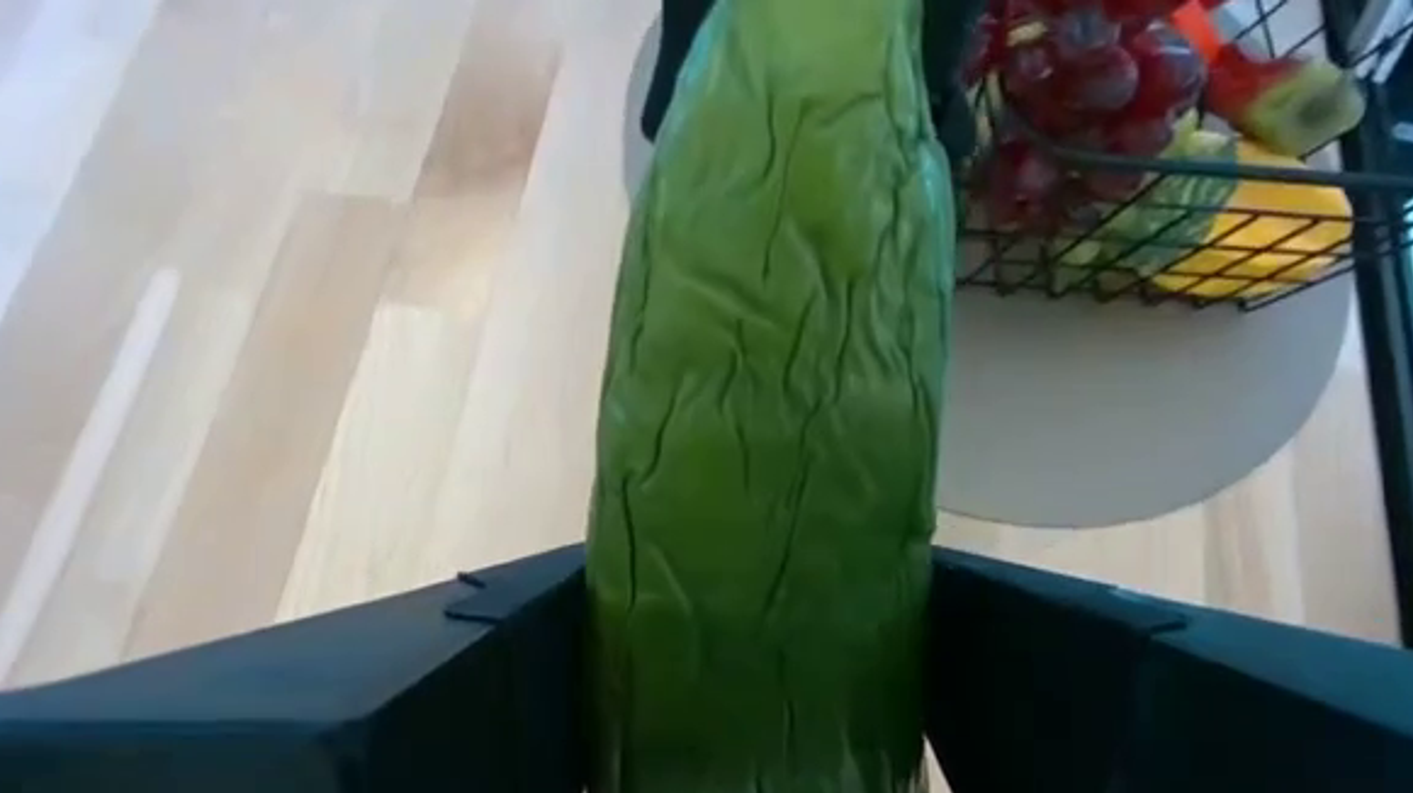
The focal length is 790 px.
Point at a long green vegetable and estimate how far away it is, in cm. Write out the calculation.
Position in the image: (772, 385)
Edge pixels: (600, 432), (935, 443)
Span in pixels = √((935 − 600)² + (443 − 432)²) = 335 px
Actual span ≈ 3.5 cm
Depth = focal length × actual span / span in pixels = 790 × 3.5 / 335 = 8.3 cm
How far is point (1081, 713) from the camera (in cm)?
6.7
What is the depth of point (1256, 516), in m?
0.364
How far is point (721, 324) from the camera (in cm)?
7.9
